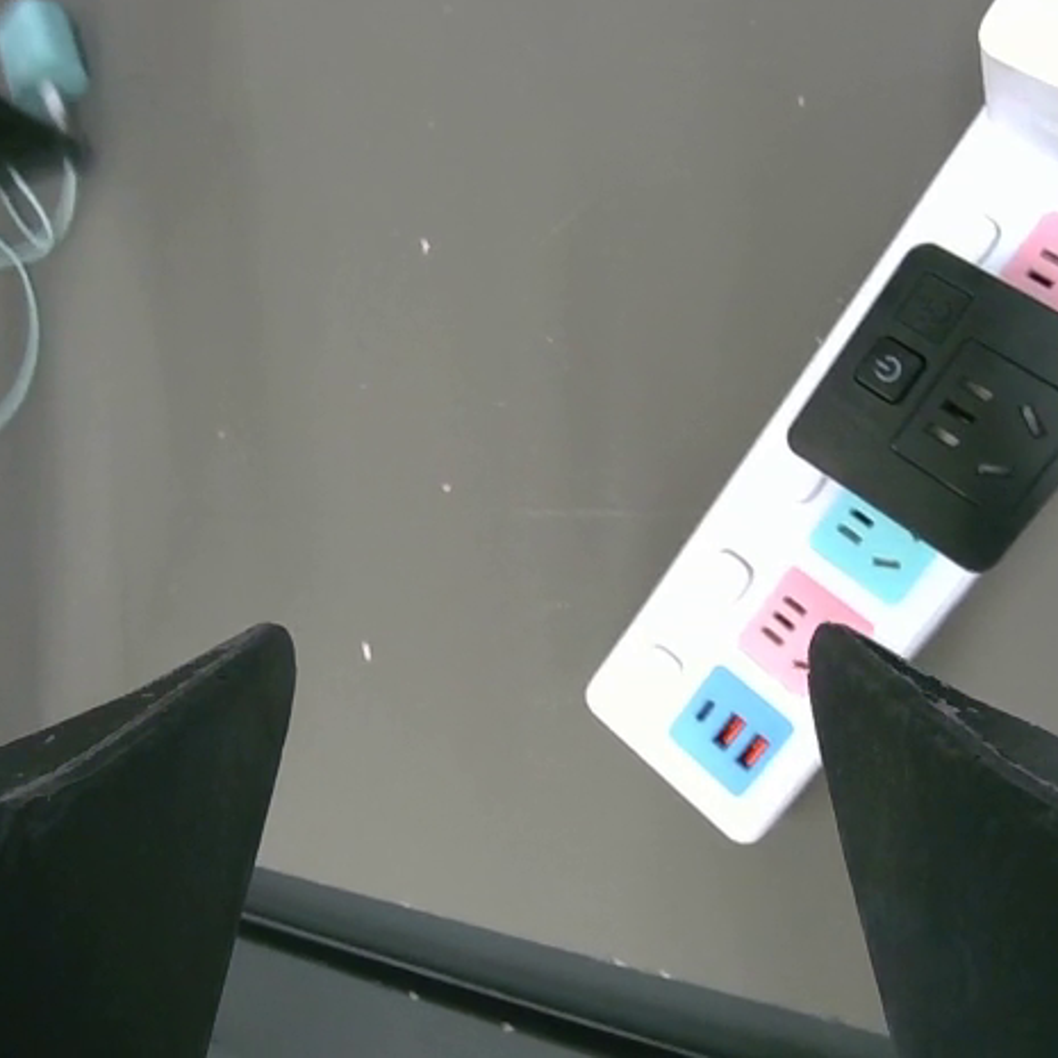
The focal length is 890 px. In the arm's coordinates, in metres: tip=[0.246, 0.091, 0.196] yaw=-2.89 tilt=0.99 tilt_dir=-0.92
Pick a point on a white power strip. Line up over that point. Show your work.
White power strip: at (788, 556)
Going straight down, the gripper lands at: (799, 586)
Gap right in the picture ≈ -0.004 m
Gap up in the picture ≈ 0.009 m
Picture right, in the arm's axes = (cos(yaw), sin(yaw)) = (cos(-2.89), sin(-2.89)) = (-0.969, -0.249)
Picture up, in the arm's axes = (-sin(yaw), cos(yaw)) = (0.249, -0.969)
Move = gap right × picture right + gap up × picture up = -0.004 × (-0.969, -0.249) + 0.009 × (0.249, -0.969) = (0.006, -0.008) m
Target = tip + move = (0.246, 0.091) + (0.006, -0.008) = (0.252, 0.083) m
Length of the move = √(0.006² + (-0.008)²) = 0.010 m
Lined up before moving (within 0.02 m)? 0.010 < 0.02, so yes
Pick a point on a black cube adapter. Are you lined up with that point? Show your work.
Black cube adapter: at (965, 397)
Going straight down, the gripper lands at: (799, 586)
Gap right in the picture ≈ 0.055 m
Gap up in the picture ≈ 0.049 m
Picture right, in the arm's axes = (cos(yaw), sin(yaw)) = (cos(-2.89), sin(-2.89)) = (-0.969, -0.249)
Picture up, in the arm's axes = (-sin(yaw), cos(yaw)) = (0.249, -0.969)
Move = gap right × picture right + gap up × picture up = 0.055 × (-0.969, -0.249) + 0.049 × (0.249, -0.969) = (-0.041, -0.061) m
Target = tip + move = (0.246, 0.091) + (-0.041, -0.061) = (0.205, 0.030) m
Length of the move = √((-0.041)² + (-0.061)²) = 0.073 m
Lined up (within 0.02 m)? 0.073 ≥ 0.02, so no
